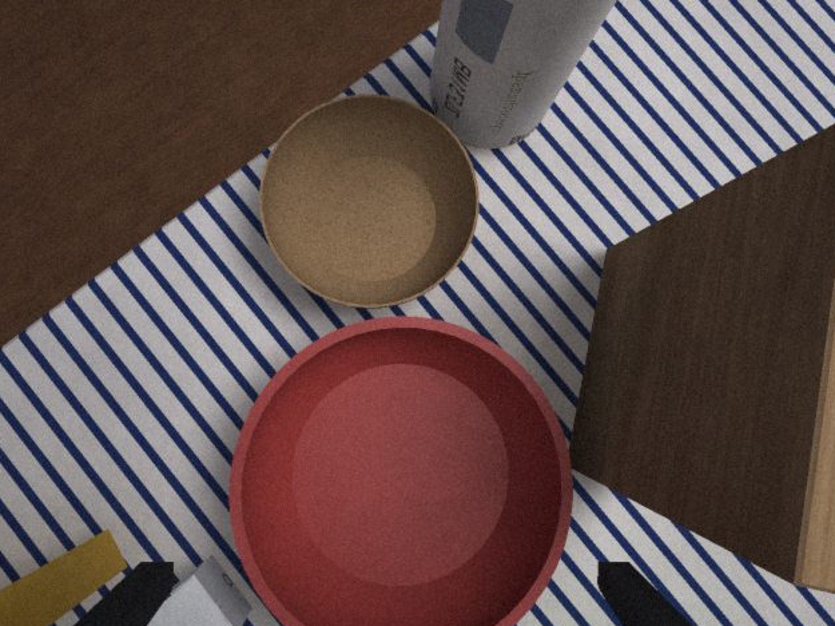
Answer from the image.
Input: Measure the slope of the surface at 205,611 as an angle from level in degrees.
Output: 0
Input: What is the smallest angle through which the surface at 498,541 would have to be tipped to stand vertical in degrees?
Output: 38
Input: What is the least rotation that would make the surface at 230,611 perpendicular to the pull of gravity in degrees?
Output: 89
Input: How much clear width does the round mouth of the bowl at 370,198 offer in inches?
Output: 3.2
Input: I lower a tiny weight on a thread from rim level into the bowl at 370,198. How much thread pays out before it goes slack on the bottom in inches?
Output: 1.1
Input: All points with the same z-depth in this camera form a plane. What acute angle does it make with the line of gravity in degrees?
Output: 83
